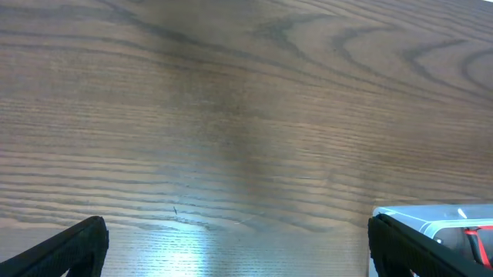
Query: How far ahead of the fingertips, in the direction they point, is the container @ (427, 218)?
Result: 20 centimeters
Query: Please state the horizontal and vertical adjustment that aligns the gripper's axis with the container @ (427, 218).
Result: 26 centimeters right, then 19 centimeters down
